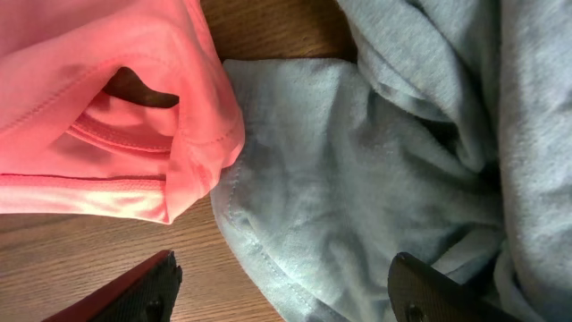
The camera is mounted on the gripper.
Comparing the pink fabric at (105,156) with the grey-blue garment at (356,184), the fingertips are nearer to the grey-blue garment.
